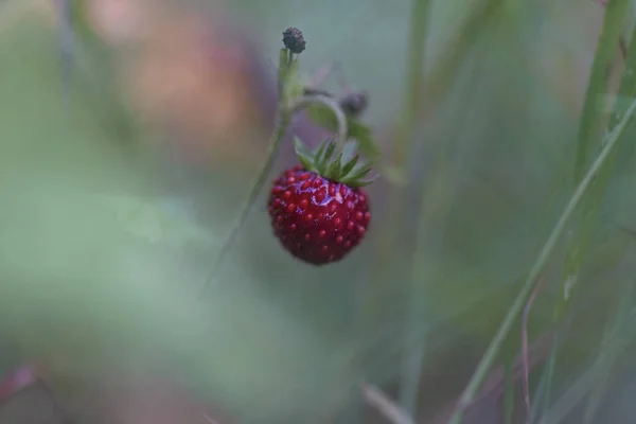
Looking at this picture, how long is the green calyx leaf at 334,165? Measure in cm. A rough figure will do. about 1 cm
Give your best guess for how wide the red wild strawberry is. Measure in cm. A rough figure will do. about 1 cm
